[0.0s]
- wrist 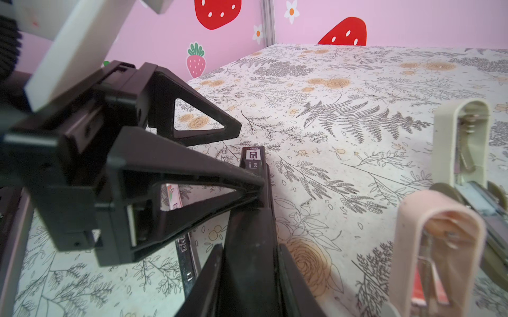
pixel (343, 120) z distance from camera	24.7 cm.
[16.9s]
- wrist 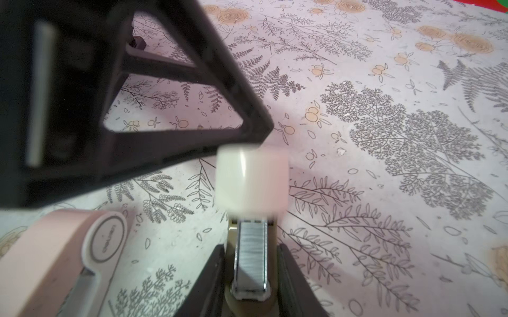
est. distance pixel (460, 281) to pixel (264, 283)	10.5 cm.
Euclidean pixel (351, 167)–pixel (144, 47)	24.9 cm.
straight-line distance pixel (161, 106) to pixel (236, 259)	13.9 cm.
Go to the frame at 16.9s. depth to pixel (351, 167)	12.7 cm.
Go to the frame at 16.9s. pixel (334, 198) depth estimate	11.6 cm.
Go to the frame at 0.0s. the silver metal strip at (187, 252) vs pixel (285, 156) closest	The silver metal strip at (187, 252).
